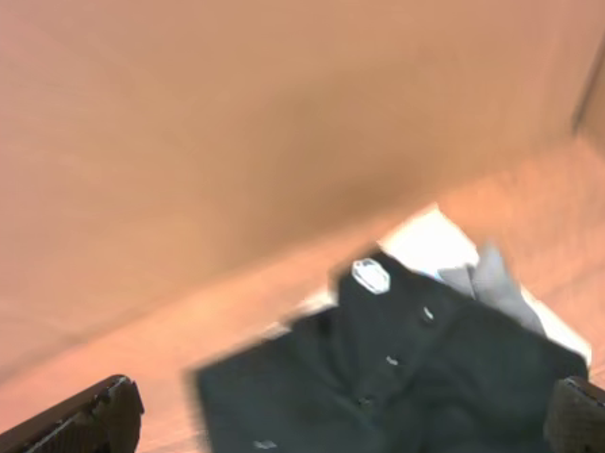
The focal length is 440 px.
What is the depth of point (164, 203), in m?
0.39
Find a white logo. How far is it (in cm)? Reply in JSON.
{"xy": [370, 275], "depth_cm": 39.1}
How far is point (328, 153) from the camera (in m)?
0.42
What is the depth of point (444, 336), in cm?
37.2
